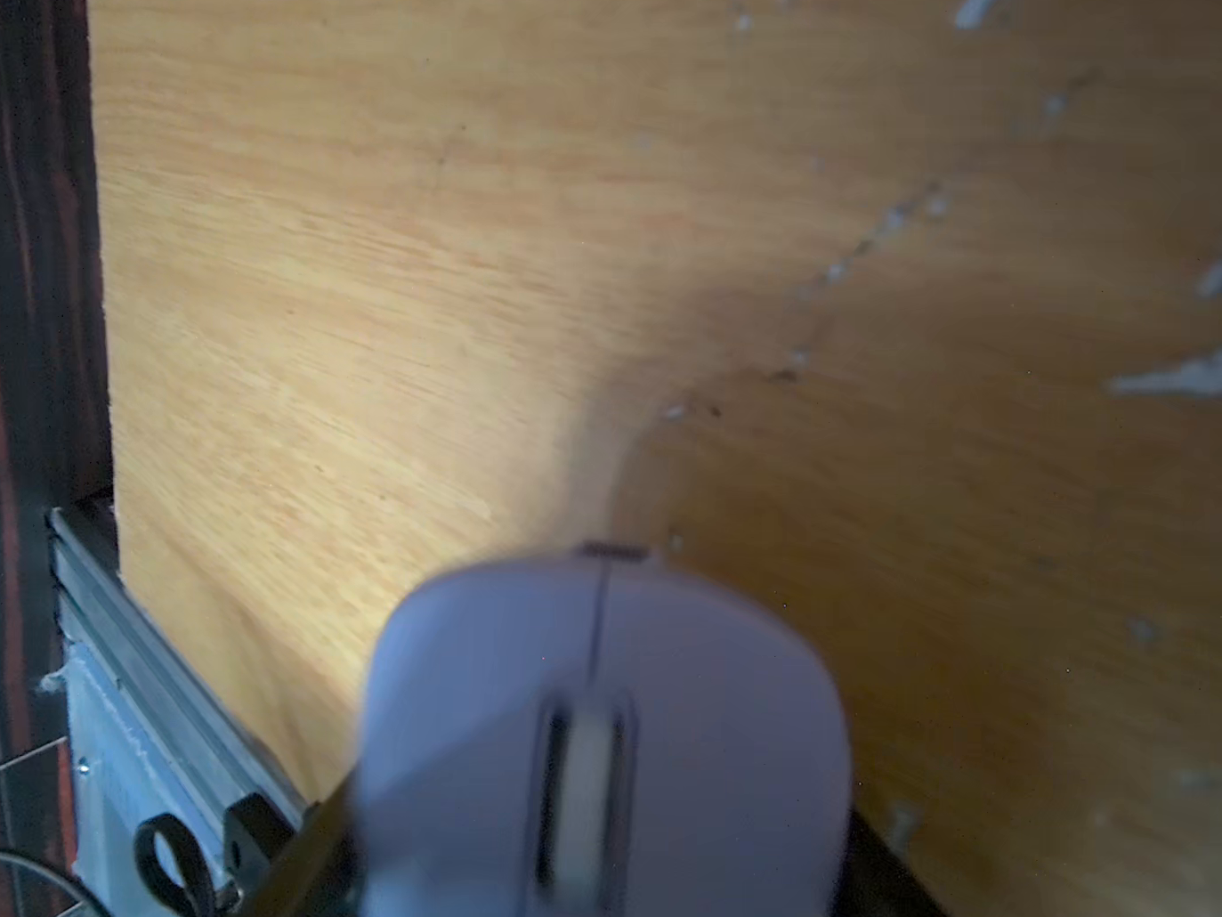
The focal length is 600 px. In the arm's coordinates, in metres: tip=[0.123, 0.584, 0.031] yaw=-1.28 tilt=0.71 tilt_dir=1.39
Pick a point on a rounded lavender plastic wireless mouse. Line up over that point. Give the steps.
Rounded lavender plastic wireless mouse: pixel (521, 881)
Spot straight below the gripper: (568, 785)
Gap right in the image ≈ 0.012 m, ignoring height (the point only appears left of the landing spot because of the viewpoint)
Gap up in the image ≈ 0.008 m, ignoring height (the point only appears below the landing spot because of the viewpoint)
Image right, in the arm's axes = (cos(yaw), sin(yaw)) = (cos(-1.28), sin(-1.28)) = (0.287, -0.958)
Image up, in the arm's axes = (-sin(yaw), cos(yaw)) = (0.958, 0.287)
Move = gap right * image right + gap up * image up = 0.012 * (0.287, -0.958) + 0.008 * (0.958, 0.287) = (0.011, -0.009) m
Target = tip + move = (0.123, 0.584) + (0.011, -0.009) = (0.134, 0.575) m
Distance to move = sqrt(0.011^2 + (-0.009)^2) = 0.014 m
Lined up already (within 0.02 m)? 0.014 < 0.02, so yes
